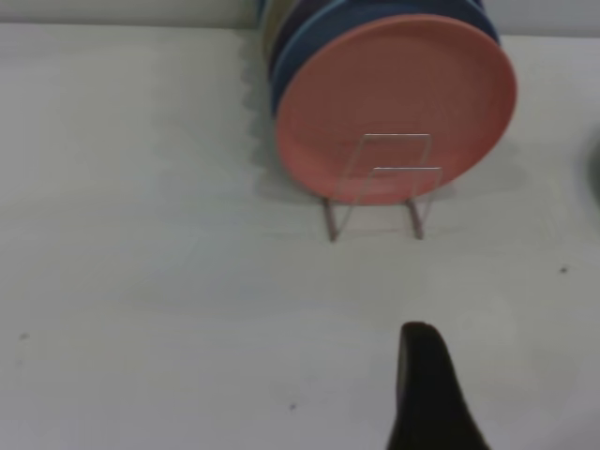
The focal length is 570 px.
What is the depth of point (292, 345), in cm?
46.5
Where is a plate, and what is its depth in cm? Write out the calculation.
Position in the image: (407, 74)
Endpoints: (276, 128), (515, 81)
Apparent size = √((515 − 276)² + (128 − 81)²) = 244 px
Real size ≈ 19.1 cm
Depth = focal length × real size / apparent size = 570 × 19.1 / 244 = 44.6 cm
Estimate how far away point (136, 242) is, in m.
0.499
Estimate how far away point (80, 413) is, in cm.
41.8
